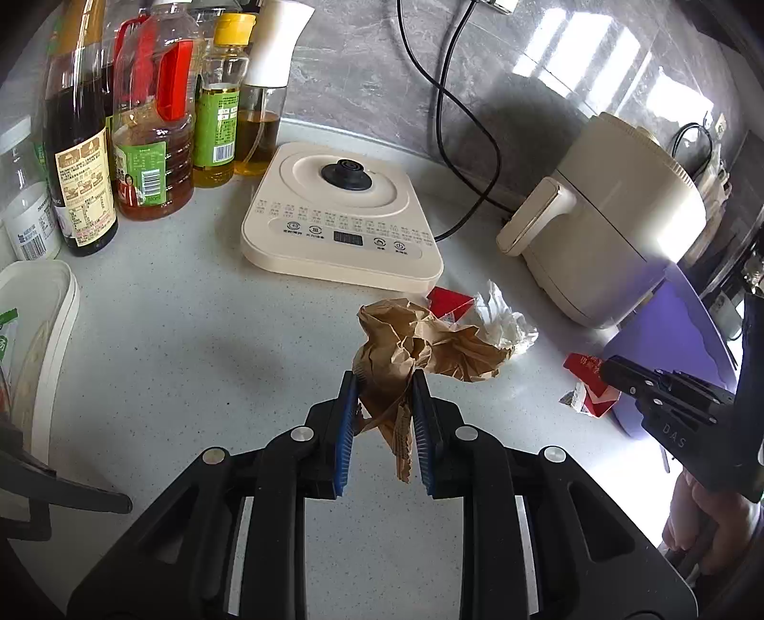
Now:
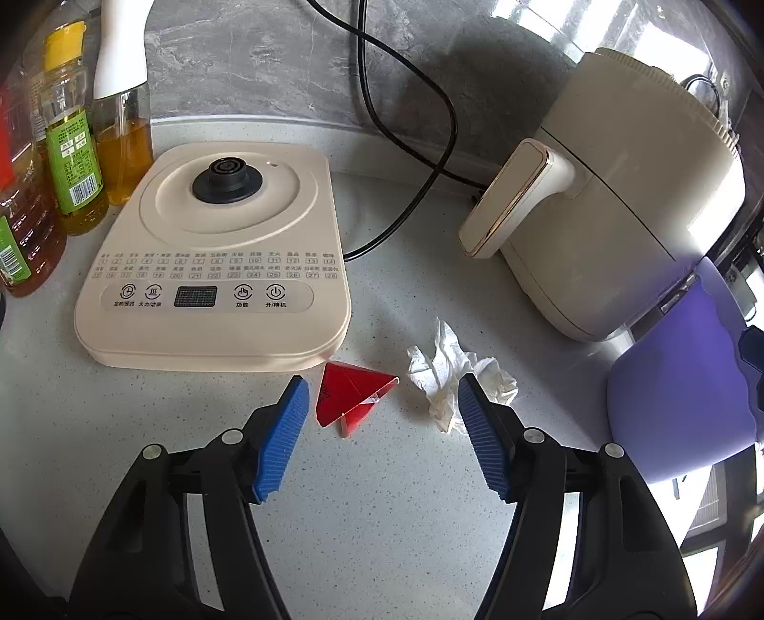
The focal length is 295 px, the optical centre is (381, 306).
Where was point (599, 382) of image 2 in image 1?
[595, 357]
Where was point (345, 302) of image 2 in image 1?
[440, 259]
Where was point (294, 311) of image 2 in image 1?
[412, 257]
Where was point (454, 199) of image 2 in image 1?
[492, 219]
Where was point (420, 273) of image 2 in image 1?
[472, 261]
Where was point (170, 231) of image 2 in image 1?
[315, 198]
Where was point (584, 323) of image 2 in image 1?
[584, 308]
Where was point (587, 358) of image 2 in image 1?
[586, 337]
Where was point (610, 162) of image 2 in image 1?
[601, 194]
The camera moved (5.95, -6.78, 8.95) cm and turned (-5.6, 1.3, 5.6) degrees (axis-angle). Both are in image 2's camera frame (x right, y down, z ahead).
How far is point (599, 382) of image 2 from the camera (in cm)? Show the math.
Match in image 1: (595, 357)
Lens distortion: too large to triangulate
Depth ≈ 22.9 cm
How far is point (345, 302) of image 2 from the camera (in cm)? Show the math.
Match in image 1: (440, 259)
Lens distortion: small
Without the rotation = (440, 259) rotated by (5.6, -1.3, -5.6) degrees = (428, 224)
Parallax in x = 428 - 345 = 83 px
Pixels from centre = 428 - 381 = 47 px
Depth = (focal length × move right - pixels from centre × move ahead) / parallax = (295 × 5.95 - 47 × 8.95) / 83 = (1755.25 - 420.65) / 83 = 1334.6 / 83 = 16.1 cm
